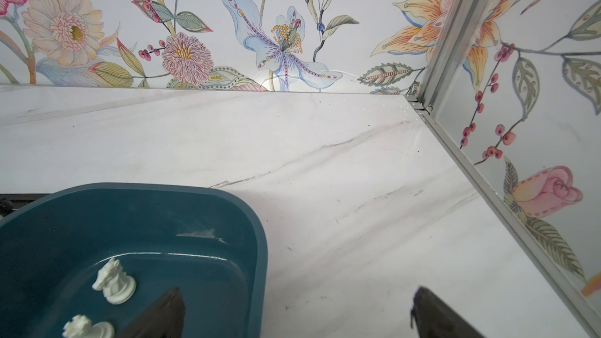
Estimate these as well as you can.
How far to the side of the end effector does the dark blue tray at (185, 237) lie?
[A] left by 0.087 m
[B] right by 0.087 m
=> [A]
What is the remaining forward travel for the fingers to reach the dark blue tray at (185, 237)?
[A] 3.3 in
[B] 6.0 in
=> [A]
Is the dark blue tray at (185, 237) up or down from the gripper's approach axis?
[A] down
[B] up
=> [A]
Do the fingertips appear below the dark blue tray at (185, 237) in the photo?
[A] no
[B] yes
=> [B]
